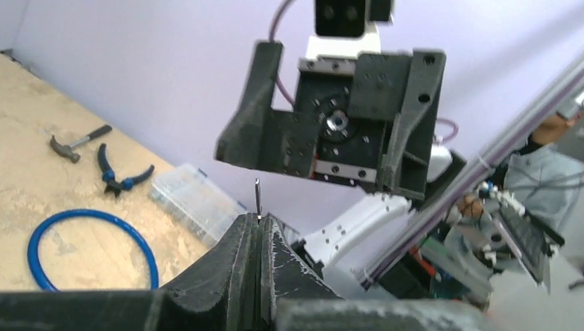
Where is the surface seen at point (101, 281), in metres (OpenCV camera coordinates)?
(-0.273, 0.166, 0.491)

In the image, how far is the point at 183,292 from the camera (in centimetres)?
6.9

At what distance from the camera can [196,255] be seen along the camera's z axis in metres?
0.645

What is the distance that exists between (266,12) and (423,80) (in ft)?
1.876

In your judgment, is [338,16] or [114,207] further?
[114,207]

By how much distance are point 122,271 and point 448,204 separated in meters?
0.675

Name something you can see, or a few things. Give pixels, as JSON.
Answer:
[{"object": "key", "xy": [257, 196]}]

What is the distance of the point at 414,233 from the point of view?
84.6 cm

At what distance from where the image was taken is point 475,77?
72.2 centimetres

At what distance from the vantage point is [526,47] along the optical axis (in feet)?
2.269

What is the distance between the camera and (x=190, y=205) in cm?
69.4

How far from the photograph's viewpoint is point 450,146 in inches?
30.57

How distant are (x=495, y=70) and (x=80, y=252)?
812mm

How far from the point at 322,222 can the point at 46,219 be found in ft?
1.950

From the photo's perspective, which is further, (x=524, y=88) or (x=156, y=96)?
(x=156, y=96)

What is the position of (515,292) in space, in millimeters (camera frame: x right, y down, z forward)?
(1665, 950, 2666)

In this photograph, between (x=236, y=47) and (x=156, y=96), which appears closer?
(x=236, y=47)

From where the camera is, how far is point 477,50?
0.703 metres
